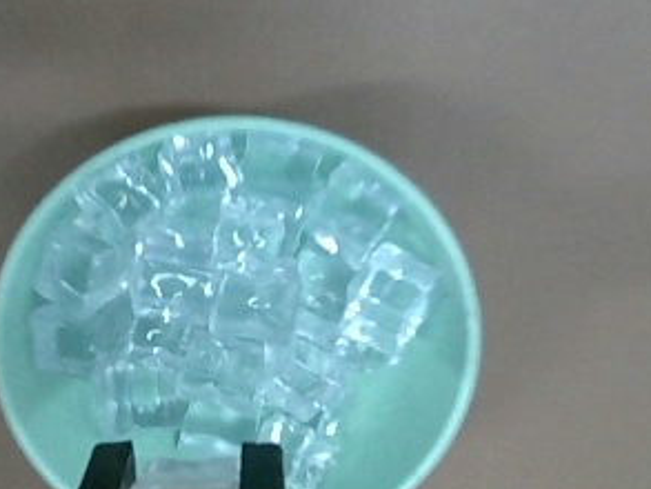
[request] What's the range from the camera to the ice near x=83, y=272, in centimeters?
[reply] 24.5cm
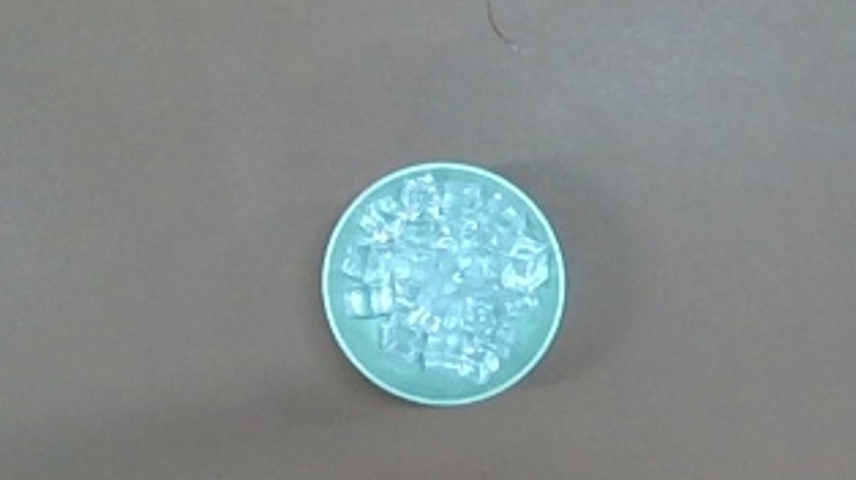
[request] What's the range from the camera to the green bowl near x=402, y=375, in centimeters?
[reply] 60.4cm
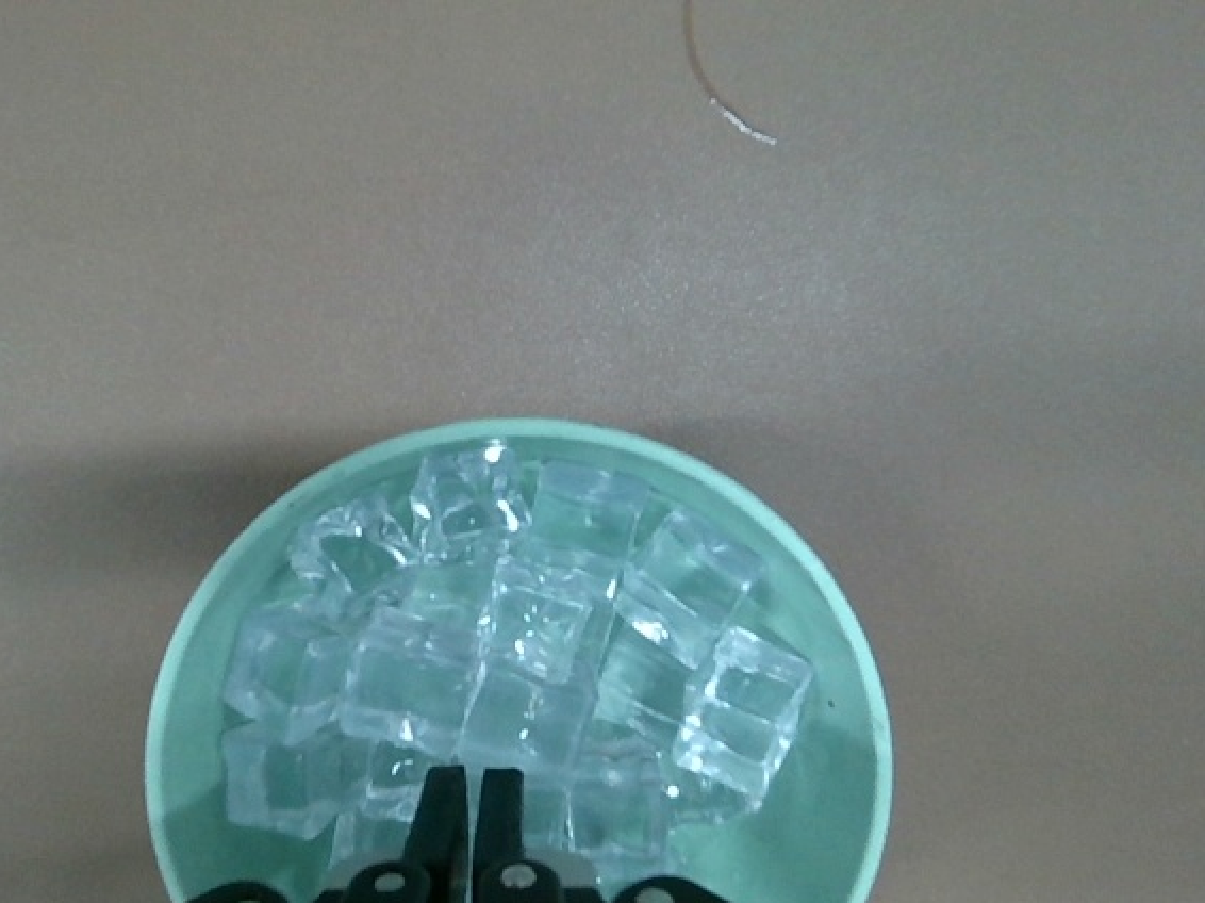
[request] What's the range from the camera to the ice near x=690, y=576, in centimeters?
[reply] 16.3cm
